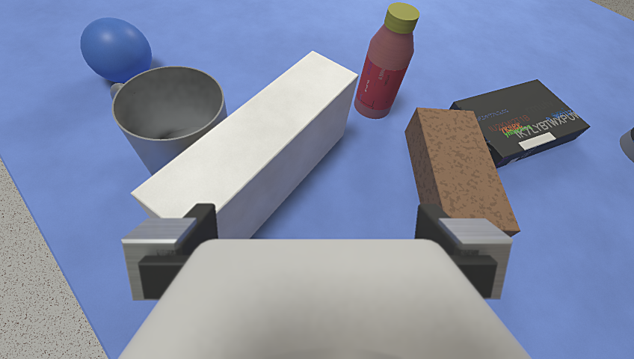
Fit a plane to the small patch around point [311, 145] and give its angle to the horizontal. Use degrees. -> 90 deg
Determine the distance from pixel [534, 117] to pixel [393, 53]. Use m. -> 0.200 m
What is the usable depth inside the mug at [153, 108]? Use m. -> 0.075 m
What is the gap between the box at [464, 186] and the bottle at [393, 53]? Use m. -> 0.030 m
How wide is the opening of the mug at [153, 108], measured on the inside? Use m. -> 0.081 m
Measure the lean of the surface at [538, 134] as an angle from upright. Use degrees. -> 90 deg
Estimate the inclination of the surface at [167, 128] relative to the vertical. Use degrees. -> 1 deg
